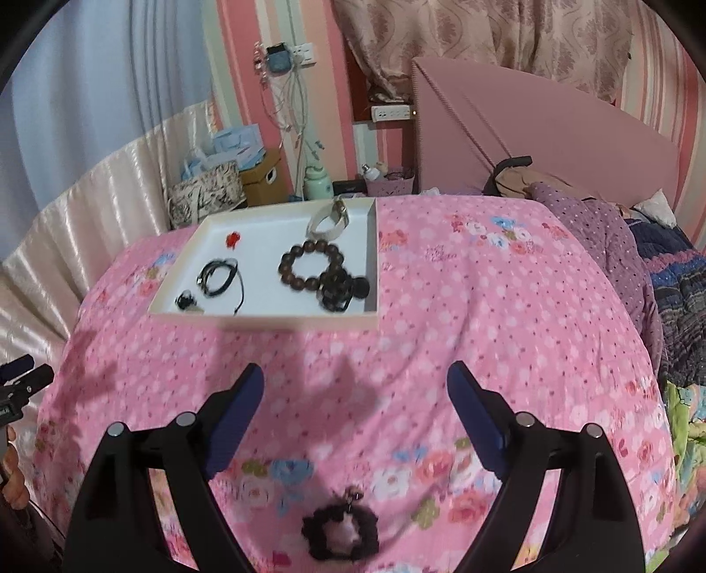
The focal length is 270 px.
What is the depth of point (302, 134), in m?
0.944
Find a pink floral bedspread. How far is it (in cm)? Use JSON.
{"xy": [486, 281], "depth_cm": 32.1}
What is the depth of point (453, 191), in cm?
95.4
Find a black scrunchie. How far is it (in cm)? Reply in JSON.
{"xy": [364, 518], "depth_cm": 16.4}
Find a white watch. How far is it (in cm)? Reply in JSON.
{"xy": [336, 210], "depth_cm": 44.5}
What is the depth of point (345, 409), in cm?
24.5
